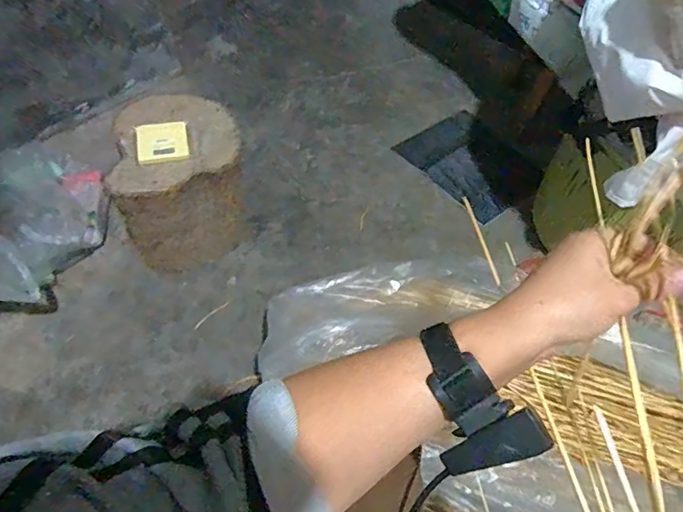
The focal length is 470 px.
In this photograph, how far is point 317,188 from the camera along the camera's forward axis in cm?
107.7

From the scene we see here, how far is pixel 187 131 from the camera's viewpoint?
78.6 centimetres

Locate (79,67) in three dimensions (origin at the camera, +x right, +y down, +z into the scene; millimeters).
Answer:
(-579, -417, 1060)

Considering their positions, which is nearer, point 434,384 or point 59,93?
point 434,384

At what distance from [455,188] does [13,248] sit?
0.909m

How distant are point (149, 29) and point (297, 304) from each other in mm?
846

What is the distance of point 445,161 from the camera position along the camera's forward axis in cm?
119.4

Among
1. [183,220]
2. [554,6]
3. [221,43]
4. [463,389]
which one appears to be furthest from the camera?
[221,43]

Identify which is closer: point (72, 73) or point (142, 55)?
point (72, 73)

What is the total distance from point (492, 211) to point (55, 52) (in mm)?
1020

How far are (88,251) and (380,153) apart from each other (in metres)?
0.678

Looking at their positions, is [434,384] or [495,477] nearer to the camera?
[434,384]

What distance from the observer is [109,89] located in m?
1.139

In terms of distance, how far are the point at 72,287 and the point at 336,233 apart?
20.70 inches

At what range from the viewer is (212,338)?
0.887 metres

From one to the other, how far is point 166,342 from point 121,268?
0.570 feet

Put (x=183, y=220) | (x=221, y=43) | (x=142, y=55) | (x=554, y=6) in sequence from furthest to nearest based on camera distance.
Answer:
(x=221, y=43) → (x=142, y=55) → (x=554, y=6) → (x=183, y=220)

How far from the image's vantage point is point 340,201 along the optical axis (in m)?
1.076

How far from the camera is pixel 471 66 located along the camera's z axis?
127.6 centimetres

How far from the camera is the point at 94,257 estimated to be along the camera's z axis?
940 mm

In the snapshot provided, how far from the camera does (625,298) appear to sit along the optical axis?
0.304 m

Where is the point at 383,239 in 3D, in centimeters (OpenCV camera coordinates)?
(9.4, -3.6, 104.9)

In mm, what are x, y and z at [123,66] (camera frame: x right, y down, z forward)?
(-533, -463, 1166)
